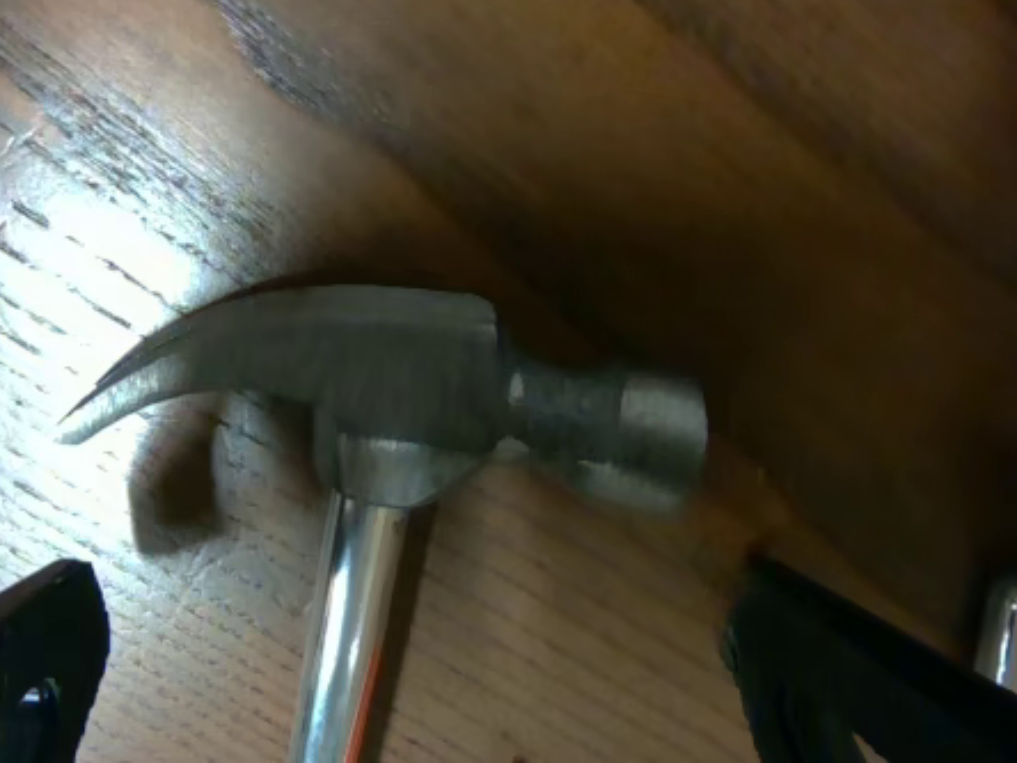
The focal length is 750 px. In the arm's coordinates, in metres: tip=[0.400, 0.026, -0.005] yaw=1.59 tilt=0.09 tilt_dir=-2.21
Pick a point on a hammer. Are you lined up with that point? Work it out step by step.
Hammer: pixel (406, 370)
Where the gripper would land: (405, 590)
Offset right in the image: about 0.001 m
Offset up in the image: about 0.037 m
Image right, in the arm's axes = (cos(yaw), sin(yaw)) = (cos(1.59), sin(1.59)) = (-0.019, 1.000)
Image up, in the arm's axes = (-sin(yaw), cos(yaw)) = (-1.000, -0.019)
Move = offset right * image right + offset up * image up = 0.001 * (-0.019, 1.000) + 0.037 * (-1.000, -0.019) = (-0.037, 0.000) m
Target = tip + move = (0.400, 0.026) + (-0.037, 0.000) = (0.363, 0.026) m
Length of the move = sqrt((-0.037)^2 + 0.000^2) = 0.037 m
Lined up (within 0.02 m)? 0.037 >= 0.02, so no
